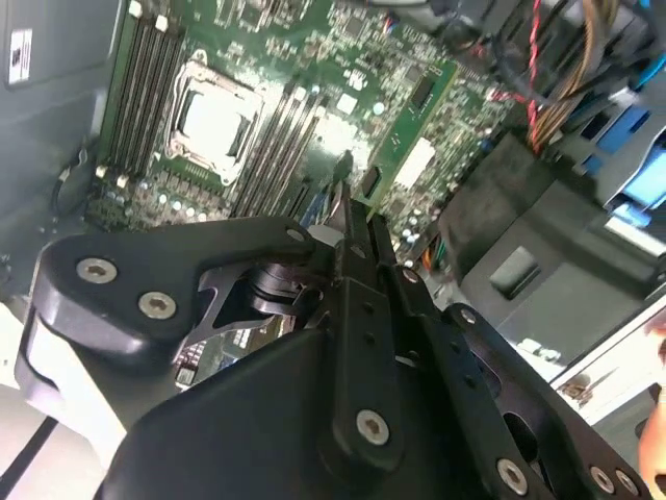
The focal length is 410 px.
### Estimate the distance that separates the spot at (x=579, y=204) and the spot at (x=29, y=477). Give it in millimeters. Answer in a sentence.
My estimate is 2005 mm.

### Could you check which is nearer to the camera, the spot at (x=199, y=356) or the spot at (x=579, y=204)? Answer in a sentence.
The closer one is the spot at (x=579, y=204).

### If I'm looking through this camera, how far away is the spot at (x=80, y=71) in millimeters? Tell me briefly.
302 mm or so.

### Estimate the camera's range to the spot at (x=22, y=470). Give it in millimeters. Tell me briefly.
About 1296 mm.

